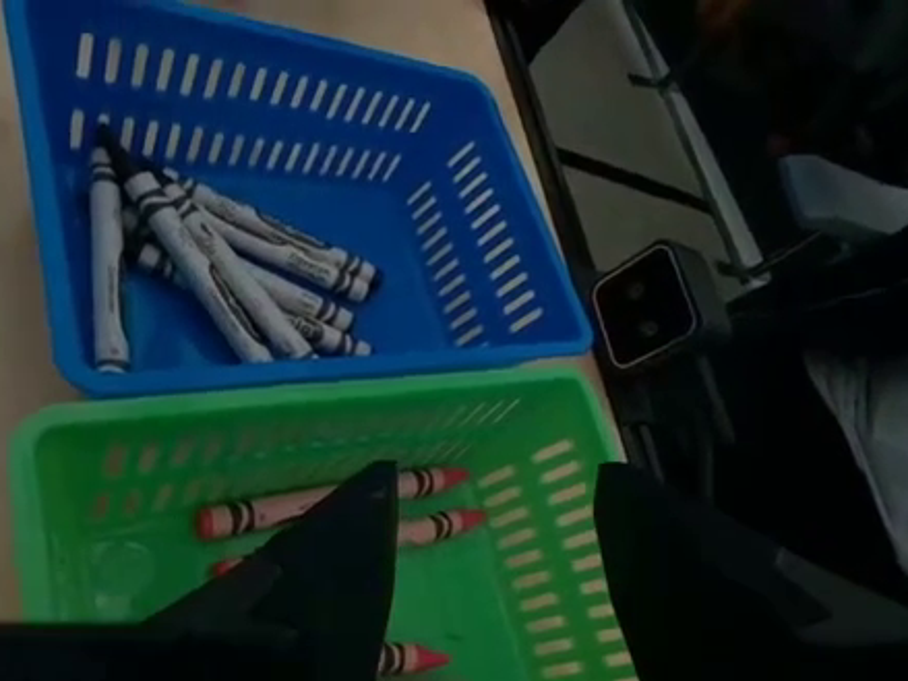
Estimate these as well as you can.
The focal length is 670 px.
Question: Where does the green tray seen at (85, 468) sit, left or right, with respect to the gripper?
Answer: left

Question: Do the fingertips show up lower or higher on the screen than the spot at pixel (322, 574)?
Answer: higher

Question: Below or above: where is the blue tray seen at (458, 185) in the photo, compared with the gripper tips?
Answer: above

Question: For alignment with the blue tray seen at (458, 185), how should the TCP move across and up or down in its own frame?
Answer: left: 0.4 cm, up: 3.8 cm

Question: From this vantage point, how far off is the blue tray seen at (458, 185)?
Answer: around 25.0 cm

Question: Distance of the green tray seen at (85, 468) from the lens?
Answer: around 13.8 cm

